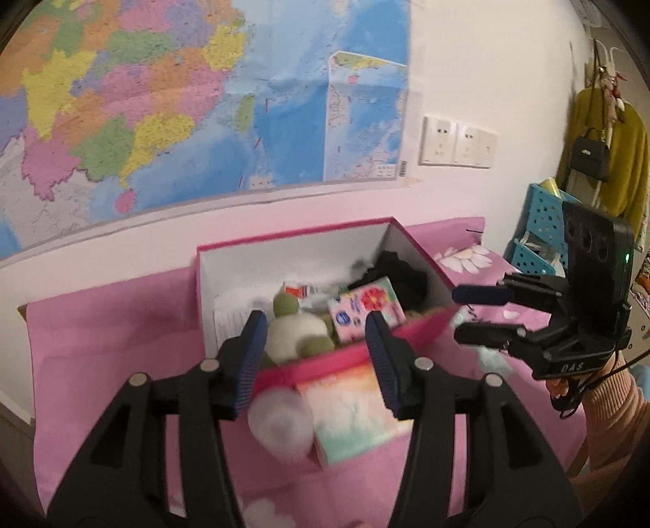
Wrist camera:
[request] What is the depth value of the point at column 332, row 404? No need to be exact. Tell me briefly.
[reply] It's roughly 8 inches from the lens.
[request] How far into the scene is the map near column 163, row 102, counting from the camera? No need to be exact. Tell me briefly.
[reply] 8 inches or so.
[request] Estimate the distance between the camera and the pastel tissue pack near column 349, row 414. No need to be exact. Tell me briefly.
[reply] 7 inches, roughly.
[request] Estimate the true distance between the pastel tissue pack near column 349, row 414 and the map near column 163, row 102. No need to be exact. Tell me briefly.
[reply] Roughly 14 inches.
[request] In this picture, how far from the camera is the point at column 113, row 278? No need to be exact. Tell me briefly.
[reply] The depth is 11 inches.
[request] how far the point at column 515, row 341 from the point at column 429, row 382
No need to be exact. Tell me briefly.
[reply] It comes to 4 inches.
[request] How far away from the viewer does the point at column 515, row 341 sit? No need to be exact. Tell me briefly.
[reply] 4 inches or so.
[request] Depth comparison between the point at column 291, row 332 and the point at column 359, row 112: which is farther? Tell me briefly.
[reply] The point at column 359, row 112, by depth.
